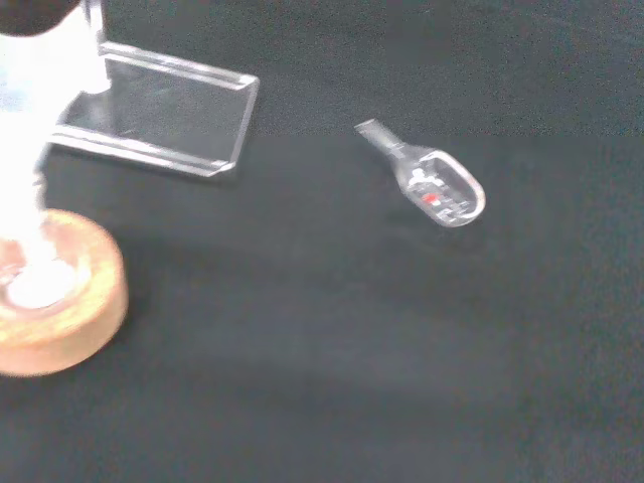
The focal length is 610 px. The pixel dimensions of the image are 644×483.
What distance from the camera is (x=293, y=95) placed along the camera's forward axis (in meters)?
0.45

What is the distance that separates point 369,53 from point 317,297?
24.8 centimetres

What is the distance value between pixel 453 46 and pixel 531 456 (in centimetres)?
35.7

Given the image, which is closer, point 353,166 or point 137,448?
point 137,448

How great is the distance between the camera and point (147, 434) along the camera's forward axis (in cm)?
28.3

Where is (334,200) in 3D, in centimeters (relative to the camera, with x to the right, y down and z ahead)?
(0.6, -2.7, 39.6)

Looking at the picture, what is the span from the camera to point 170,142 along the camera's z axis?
0.40 m

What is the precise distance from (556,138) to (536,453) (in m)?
0.27

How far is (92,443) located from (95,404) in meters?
0.02

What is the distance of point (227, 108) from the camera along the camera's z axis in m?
0.43

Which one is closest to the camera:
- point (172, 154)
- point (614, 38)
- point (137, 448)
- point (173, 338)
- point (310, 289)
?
point (137, 448)

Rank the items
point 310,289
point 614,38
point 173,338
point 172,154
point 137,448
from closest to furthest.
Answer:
point 137,448, point 173,338, point 310,289, point 172,154, point 614,38

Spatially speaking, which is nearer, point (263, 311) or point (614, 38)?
point (263, 311)

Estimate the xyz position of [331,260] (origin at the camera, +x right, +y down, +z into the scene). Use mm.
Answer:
(4, 11, 366)

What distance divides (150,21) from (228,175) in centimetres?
16.6

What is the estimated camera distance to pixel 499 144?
46.7cm

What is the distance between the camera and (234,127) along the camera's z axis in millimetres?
418

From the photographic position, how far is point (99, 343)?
29.9 cm

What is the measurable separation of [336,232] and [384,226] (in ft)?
0.11

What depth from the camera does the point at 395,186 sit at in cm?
41.6

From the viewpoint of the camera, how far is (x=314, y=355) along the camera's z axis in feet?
1.06

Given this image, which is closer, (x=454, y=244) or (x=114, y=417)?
(x=114, y=417)

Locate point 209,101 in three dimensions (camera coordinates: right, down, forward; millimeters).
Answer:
(-80, -98, 429)
